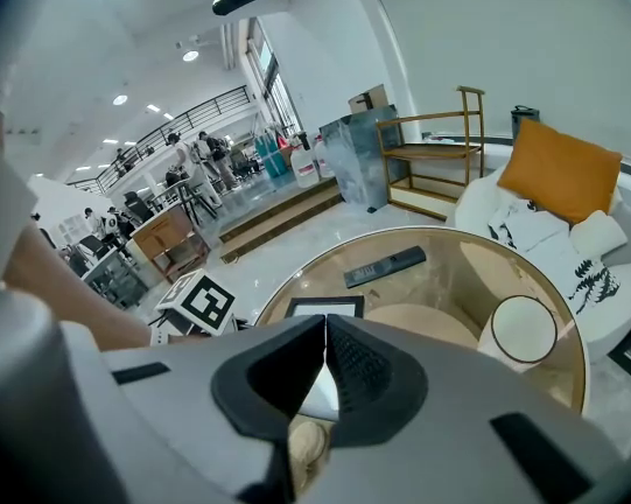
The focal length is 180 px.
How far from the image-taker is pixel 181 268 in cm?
181.8

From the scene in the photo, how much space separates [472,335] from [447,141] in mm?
1447

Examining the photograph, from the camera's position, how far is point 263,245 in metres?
1.722

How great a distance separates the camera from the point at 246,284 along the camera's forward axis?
132.2 centimetres

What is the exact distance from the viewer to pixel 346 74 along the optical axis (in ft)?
4.004

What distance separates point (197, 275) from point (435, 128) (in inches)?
73.43

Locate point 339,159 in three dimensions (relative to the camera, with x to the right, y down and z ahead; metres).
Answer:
(0.206, -0.805, 1.385)

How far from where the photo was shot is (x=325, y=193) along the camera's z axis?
194.6cm

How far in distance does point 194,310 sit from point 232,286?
1305 mm

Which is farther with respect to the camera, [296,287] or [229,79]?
[229,79]

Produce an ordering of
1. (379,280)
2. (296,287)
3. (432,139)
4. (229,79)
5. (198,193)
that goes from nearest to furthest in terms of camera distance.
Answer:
(379,280) < (296,287) < (432,139) < (198,193) < (229,79)

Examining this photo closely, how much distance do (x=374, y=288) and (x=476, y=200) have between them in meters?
0.668

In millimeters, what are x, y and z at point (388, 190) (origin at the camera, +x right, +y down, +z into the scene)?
(606, -500, 1314)

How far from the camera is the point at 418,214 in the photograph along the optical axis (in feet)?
3.795

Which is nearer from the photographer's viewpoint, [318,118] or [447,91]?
[447,91]

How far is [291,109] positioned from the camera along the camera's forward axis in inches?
133.08

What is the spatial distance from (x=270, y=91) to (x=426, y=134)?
509.6 cm

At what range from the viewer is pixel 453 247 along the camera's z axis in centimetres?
35.2

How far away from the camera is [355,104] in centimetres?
142.1

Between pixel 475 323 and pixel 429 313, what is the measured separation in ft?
0.445

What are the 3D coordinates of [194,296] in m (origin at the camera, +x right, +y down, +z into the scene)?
(-0.146, 0.057, 0.192)

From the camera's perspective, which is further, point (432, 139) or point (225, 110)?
point (225, 110)

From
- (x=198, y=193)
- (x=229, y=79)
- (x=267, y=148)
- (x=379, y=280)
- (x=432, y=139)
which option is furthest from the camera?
(x=229, y=79)
